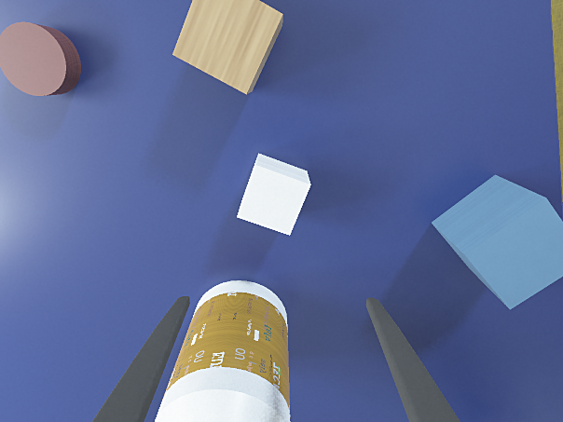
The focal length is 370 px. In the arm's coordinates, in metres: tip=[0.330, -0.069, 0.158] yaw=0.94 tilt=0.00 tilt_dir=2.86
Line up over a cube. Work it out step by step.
Cube: at (274, 195)
Spot straight below the gripper: (278, 219)
Gap right in the picture ≈ -0.003 m
Gap up in the picture ≈ 0.015 m
Picture right, in the arm's axes = (cos(yaw), sin(yaw)) = (cos(0.94), sin(0.94)) = (0.590, 0.808)
Picture up, in the arm's axes = (-sin(yaw), cos(yaw)) = (-0.808, 0.590)
Move = gap right × picture right + gap up × picture up = -0.003 × (0.590, 0.808) + 0.015 × (-0.808, 0.590) = (-0.014, 0.006) m
Goal = tip + move = (0.330, -0.069) + (-0.014, 0.006) = (0.316, -0.063) m
Length of the move = √((-0.014)² + 0.006²) = 0.015 m
Already lined up (within 0.02 m)? 0.015 < 0.02, so yes
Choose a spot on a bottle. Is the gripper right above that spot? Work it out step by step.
Bottle: at (230, 374)
Spot straight below the gripper: (278, 219)
Gap right in the picture ≈ -0.023 m
Gap up in the picture ≈ -0.059 m
Picture right, in the arm's axes = (cos(yaw), sin(yaw)) = (cos(0.94), sin(0.94)) = (0.590, 0.808)
Picture up, in the arm's axes = (-sin(yaw), cos(yaw)) = (-0.808, 0.590)
Move = gap right × picture right + gap up × picture up = -0.023 × (0.590, 0.808) + (-0.059) × (-0.808, 0.590) = (0.034, -0.053) m
Goal = tip + move = (0.330, -0.069) + (0.034, -0.053) = (0.364, -0.122) m
Length of the move = √(0.034² + (-0.053)²) = 0.063 m
Lined up (within 0.02 m)? 0.063 ≥ 0.02, so no
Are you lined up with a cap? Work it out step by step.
Cap: at (38, 59)
Spot straight below the gripper: (278, 219)
Gap right in the picture ≈ -0.128 m
Gap up in the picture ≈ 0.084 m
Picture right, in the arm's axes = (cos(yaw), sin(yaw)) = (cos(0.94), sin(0.94)) = (0.590, 0.808)
Picture up, in the arm's axes = (-sin(yaw), cos(yaw)) = (-0.808, 0.590)
Move = gap right × picture right + gap up × picture up = -0.128 × (0.590, 0.808) + 0.084 × (-0.808, 0.590) = (-0.143, -0.054) m
Goal = tip + move = (0.330, -0.069) + (-0.143, -0.054) = (0.187, -0.123) m
Length of the move = √((-0.143)² + (-0.054)²) = 0.153 m
Lined up (within 0.02 m)? 0.153 ≥ 0.02, so no
